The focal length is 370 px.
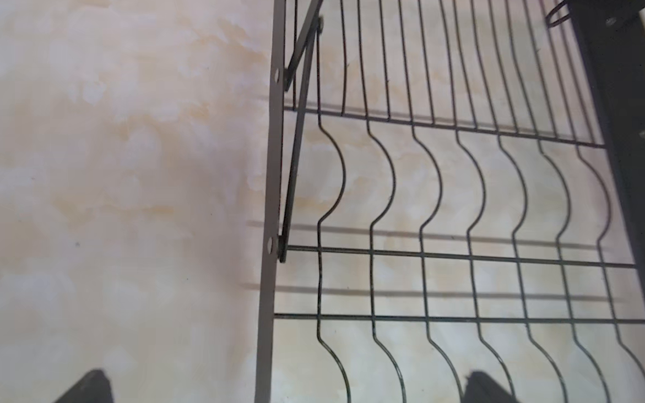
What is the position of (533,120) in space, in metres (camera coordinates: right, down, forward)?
(0.178, -0.066, 0.335)

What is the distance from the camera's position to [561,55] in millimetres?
372

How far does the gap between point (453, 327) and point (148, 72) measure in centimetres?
27.2

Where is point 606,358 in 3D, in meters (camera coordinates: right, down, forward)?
(0.201, 0.104, 0.297)

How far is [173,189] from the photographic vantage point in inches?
9.35

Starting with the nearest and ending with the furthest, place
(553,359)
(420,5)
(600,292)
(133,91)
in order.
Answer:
(133,91), (553,359), (600,292), (420,5)

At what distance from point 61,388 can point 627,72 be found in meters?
0.441

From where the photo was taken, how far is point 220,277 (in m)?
0.233

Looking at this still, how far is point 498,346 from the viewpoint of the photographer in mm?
274

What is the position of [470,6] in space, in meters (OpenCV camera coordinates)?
(0.137, -0.173, 0.358)

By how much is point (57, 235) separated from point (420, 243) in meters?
0.240

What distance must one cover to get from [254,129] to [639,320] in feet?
1.014

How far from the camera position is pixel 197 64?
265 mm

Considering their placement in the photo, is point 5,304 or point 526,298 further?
point 526,298

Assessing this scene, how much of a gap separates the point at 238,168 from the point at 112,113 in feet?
0.306

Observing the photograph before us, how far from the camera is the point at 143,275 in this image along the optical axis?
0.719 feet

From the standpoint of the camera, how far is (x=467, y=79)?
32.8 cm

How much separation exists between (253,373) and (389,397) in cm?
8.8

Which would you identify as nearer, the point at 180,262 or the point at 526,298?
the point at 180,262

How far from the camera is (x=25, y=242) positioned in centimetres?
20.4

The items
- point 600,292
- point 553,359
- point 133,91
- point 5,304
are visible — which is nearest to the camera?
point 5,304

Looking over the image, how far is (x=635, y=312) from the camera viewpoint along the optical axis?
315 millimetres

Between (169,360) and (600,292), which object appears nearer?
(169,360)
